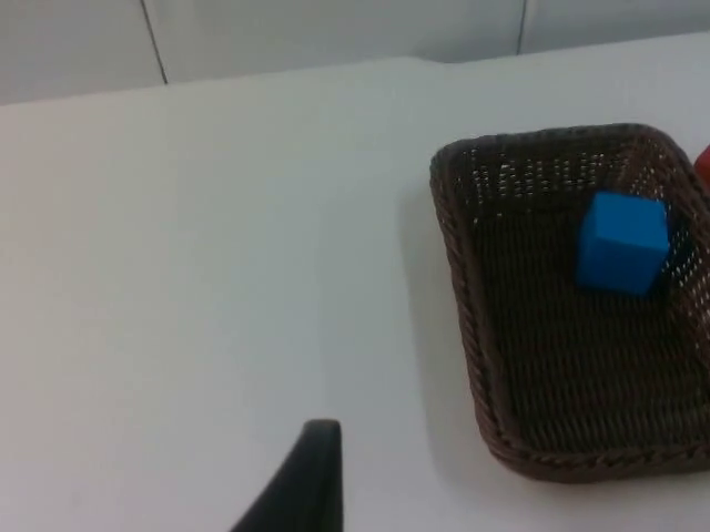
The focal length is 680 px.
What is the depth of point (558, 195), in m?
0.574
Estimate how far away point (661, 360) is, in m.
0.469
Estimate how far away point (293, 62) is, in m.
0.757
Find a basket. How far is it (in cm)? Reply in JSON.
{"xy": [590, 381], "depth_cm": 46.1}
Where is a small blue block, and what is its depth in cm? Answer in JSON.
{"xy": [625, 244], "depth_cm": 46.9}
